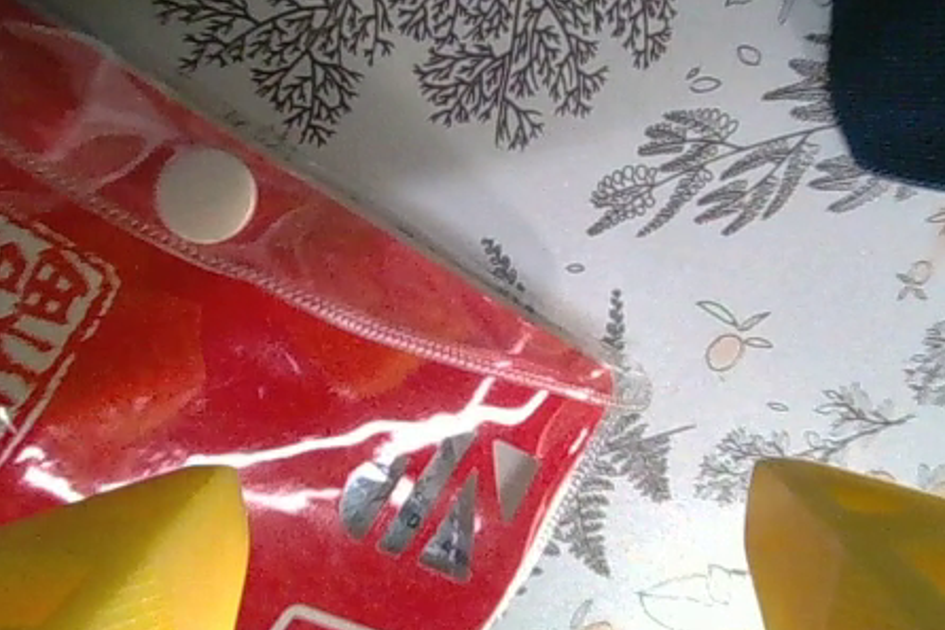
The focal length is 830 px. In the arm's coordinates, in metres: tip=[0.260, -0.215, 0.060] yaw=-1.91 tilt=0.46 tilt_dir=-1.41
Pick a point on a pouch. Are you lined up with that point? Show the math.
Pouch: at (117, 389)
Where the gripper would land: (401, 373)
Offset right in the image ~ -0.039 m
Offset up in the image ~ 0.006 m
Image right, in the arm's axes = (cos(yaw), sin(yaw)) = (cos(-1.91), sin(-1.91)) = (-0.333, -0.943)
Image up, in the arm's axes = (-sin(yaw), cos(yaw)) = (0.943, -0.333)
Move = offset right * image right + offset up * image up = -0.039 * (-0.333, -0.943) + 0.006 * (0.943, -0.333) = (0.019, 0.035) m
New position = tip + move = (0.260, -0.215) + (0.019, 0.035) = (0.279, -0.180) m
Distance to move = sqrt(0.019**2 + 0.035**2) = 0.040 m
Lined up (within 0.02 m)? 0.040 >= 0.02, so no
